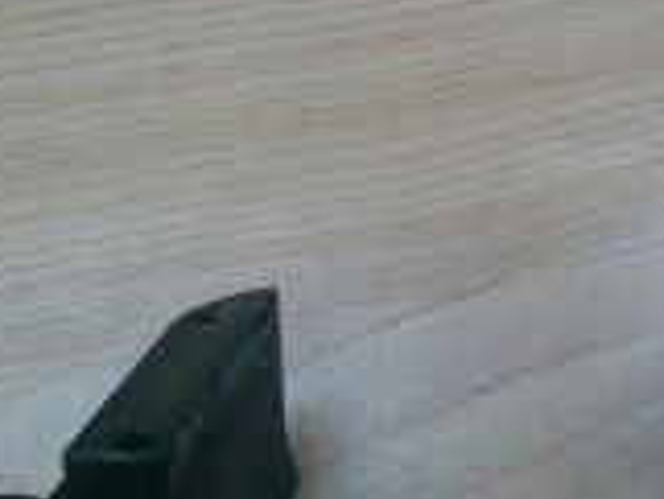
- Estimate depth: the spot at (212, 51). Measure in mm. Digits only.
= 144
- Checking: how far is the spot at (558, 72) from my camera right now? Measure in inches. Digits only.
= 5.3
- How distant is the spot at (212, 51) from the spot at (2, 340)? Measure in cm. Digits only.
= 5.4
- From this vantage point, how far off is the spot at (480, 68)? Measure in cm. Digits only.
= 13.8
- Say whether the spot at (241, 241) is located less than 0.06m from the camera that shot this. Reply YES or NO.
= NO
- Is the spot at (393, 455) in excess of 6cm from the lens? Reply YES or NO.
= YES
